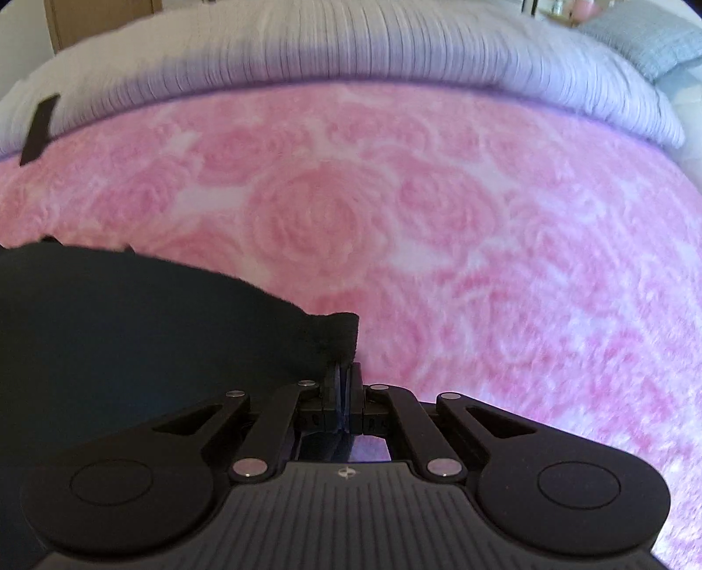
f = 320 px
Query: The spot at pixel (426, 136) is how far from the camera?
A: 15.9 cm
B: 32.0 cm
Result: B
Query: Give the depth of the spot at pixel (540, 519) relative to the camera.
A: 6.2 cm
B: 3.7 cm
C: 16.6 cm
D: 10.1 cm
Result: B
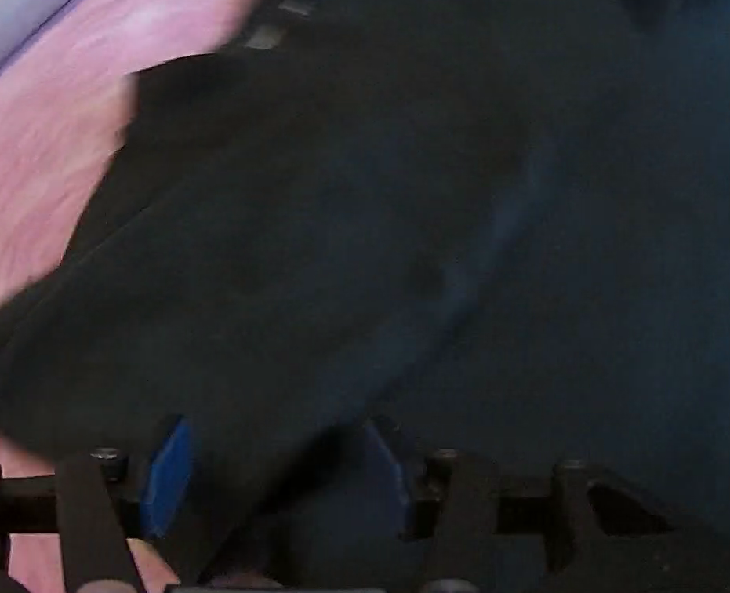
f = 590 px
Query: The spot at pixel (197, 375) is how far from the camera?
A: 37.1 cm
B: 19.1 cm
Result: B
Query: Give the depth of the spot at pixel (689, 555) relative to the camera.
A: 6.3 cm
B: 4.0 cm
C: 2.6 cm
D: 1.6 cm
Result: A
